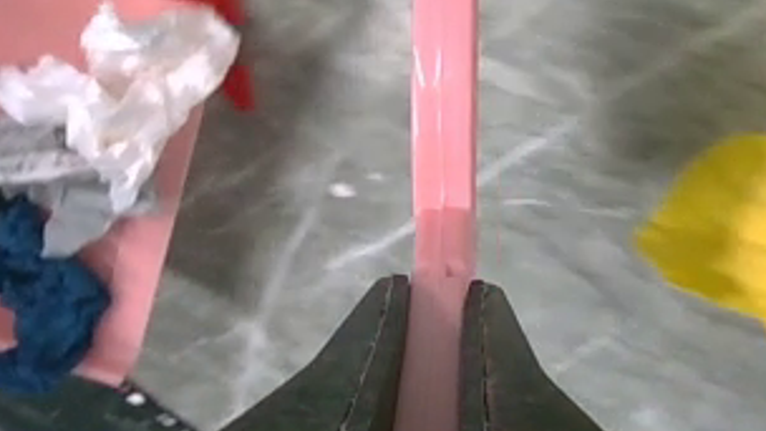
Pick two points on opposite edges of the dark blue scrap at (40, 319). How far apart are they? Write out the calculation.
Physical span ≈ 6.2 cm
Opposite edges: (38, 394), (43, 216)
Span in pixels = √((43 - 38)² + (394 - 216)²) = 178 px
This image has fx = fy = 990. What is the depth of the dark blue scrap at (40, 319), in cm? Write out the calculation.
Depth = focal length × physical span / span in pixels = 990 × 6.2 / 178 = 34.5 cm
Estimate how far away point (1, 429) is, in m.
0.449
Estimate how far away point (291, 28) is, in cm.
36.5
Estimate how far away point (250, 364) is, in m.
0.411
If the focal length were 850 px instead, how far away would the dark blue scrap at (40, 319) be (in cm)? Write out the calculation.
Depth = focal length × physical span / span in pixels = 850 × 6.2 / 178 = 29.6 cm
